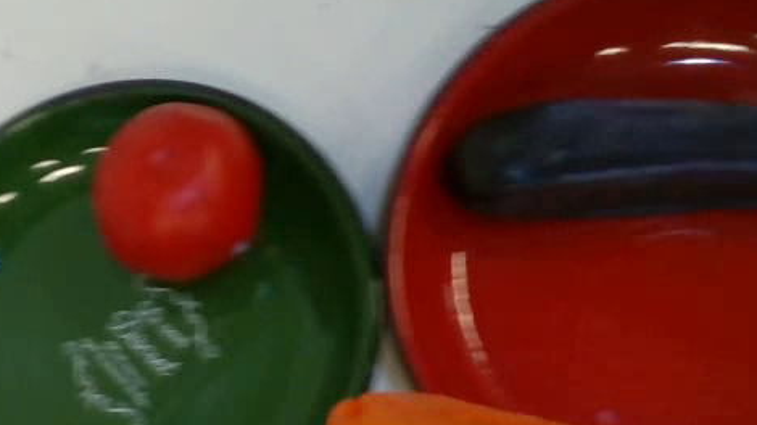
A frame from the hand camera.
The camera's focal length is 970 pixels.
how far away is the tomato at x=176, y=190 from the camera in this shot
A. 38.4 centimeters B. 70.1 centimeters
A.
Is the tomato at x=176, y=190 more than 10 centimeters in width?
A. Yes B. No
B.
